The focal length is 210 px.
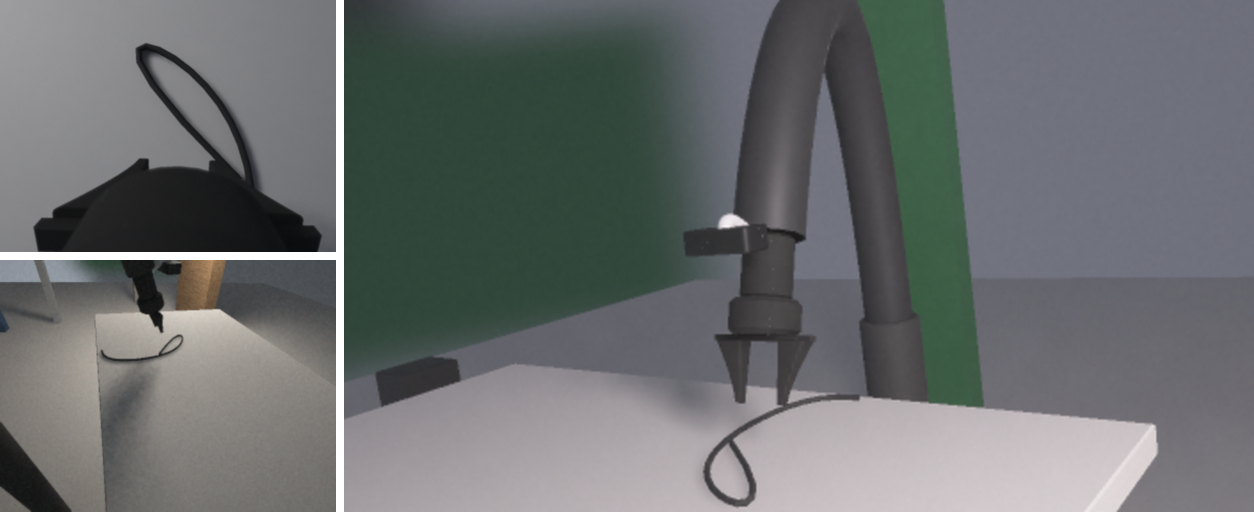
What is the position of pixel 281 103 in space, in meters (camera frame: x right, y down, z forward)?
(0.105, -0.021, 0.192)

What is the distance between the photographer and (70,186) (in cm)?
20.0

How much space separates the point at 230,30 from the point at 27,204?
245 millimetres

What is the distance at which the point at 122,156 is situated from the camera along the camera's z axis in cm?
19.8

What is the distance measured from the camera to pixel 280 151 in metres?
0.190

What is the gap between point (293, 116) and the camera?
191mm

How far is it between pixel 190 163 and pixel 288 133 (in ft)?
0.306

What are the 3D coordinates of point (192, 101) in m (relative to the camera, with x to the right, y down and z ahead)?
(0.023, -0.023, 0.197)

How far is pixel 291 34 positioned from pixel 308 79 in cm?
4.5

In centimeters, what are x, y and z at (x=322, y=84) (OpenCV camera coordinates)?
(14.3, -3.9, 19.0)

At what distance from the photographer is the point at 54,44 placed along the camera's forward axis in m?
0.206

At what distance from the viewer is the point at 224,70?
0.196 meters

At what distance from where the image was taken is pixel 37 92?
0.672 feet

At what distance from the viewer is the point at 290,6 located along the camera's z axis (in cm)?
19.5

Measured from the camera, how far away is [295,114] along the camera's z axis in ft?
0.626
